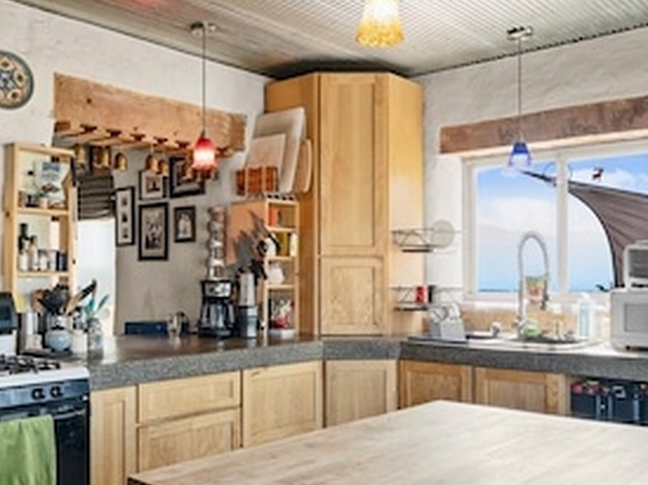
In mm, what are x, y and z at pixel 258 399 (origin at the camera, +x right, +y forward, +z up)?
(-331, 3521, -771)

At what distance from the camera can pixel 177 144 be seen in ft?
13.8

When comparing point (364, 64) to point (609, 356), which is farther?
point (364, 64)

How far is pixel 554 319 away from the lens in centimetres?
431

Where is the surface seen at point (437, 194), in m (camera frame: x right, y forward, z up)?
(0.69, 4.74, 0.29)

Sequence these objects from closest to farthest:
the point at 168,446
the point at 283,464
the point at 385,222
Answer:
the point at 283,464 → the point at 168,446 → the point at 385,222

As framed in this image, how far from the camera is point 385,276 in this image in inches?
174

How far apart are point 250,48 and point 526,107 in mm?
1620

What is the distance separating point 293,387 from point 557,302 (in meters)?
1.65

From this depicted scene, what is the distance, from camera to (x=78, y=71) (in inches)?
145

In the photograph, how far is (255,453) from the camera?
177 centimetres

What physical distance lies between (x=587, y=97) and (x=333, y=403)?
2.17 metres

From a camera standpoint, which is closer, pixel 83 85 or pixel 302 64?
pixel 83 85

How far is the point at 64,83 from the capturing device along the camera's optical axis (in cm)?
360

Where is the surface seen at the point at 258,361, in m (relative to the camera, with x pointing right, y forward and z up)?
(-0.33, 3.51, -0.58)

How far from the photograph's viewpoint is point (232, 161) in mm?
4661

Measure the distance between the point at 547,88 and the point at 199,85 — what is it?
1987mm

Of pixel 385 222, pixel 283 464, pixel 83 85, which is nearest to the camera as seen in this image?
pixel 283 464

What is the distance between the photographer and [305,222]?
14.7 ft

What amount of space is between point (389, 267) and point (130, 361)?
1940 mm

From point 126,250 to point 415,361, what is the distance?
2.41 m

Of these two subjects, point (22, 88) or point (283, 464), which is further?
point (22, 88)

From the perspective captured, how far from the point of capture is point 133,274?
203 inches
